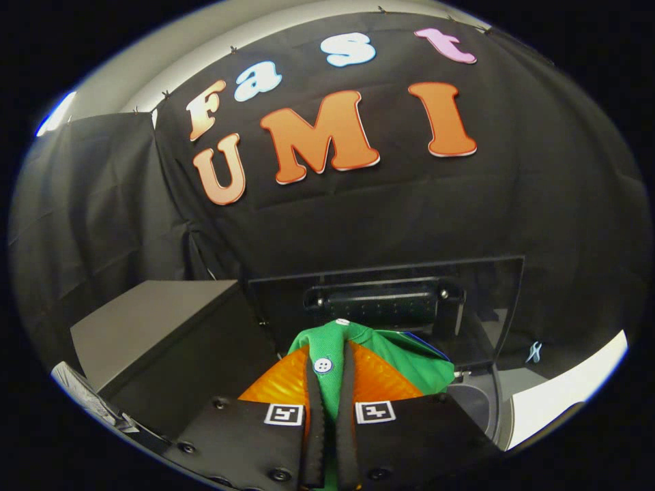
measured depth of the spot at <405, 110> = 0.553 meters
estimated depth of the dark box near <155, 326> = 0.218 meters
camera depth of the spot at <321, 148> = 0.690 meters
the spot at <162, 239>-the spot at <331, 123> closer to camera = the spot at <331, 123>
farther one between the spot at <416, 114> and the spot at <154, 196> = the spot at <154, 196>
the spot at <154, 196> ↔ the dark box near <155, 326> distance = 0.993 meters
